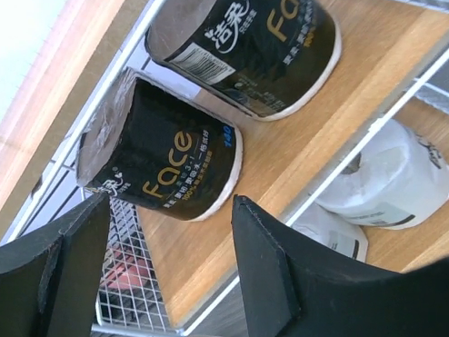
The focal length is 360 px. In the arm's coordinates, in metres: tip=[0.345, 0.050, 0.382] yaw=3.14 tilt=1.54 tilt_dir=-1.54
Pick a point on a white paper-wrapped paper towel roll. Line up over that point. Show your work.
White paper-wrapped paper towel roll: pixel (398, 181)
Where the gripper would land: (324, 267)
Gap right in the picture ≈ 0.022 m
Gap up in the picture ≈ 0.104 m
Picture right, in the arm's axes = (cos(yaw), sin(yaw)) = (cos(3.14), sin(3.14)) = (-1.000, 0.002)
Picture up, in the arm's axes = (-sin(yaw), cos(yaw)) = (-0.002, -1.000)
Move = gap right × picture right + gap up × picture up = 0.022 × (-1.000, 0.002) + 0.104 × (-0.002, -1.000) = (-0.022, -0.104) m
Goal = tip + move = (0.345, 0.050) + (-0.022, -0.104) = (0.323, -0.054) m
Distance to move = √((-0.022)² + (-0.104)²) = 0.106 m
Already lined up (within 0.02 m)? 0.106 ≥ 0.02, so no
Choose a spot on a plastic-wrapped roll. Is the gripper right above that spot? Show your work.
Plastic-wrapped roll: pixel (239, 28)
Where the gripper would land: (324, 267)
Gap right in the picture ≈ 0.035 m, after correcting for the viewing angle (in raw pixels, the point is left of the landing spot)
Gap up in the picture ≈ 0.112 m
Picture right, in the arm's axes = (cos(yaw), sin(yaw)) = (cos(3.14), sin(3.14)) = (-1.000, 0.002)
Picture up, in the arm's axes = (-sin(yaw), cos(yaw)) = (-0.002, -1.000)
Move = gap right × picture right + gap up × picture up = 0.035 × (-1.000, 0.002) + 0.112 × (-0.002, -1.000) = (-0.035, -0.112) m
Goal = tip + move = (0.345, 0.050) + (-0.035, -0.112) = (0.310, -0.062) m
Distance to move = √((-0.035)² + (-0.112)²) = 0.117 m
Lined up (within 0.02 m)? 0.117 ≥ 0.02, so no
